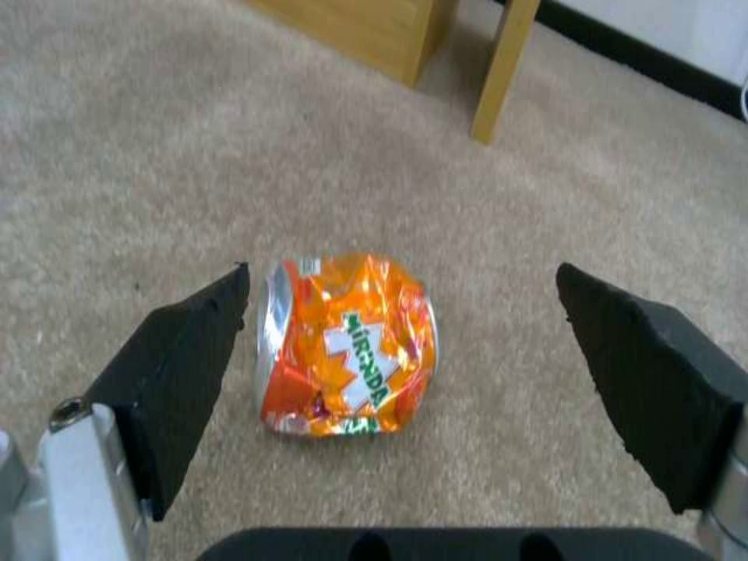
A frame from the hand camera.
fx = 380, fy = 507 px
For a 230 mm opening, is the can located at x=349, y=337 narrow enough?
Yes.

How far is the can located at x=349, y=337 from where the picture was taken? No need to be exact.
219 mm.

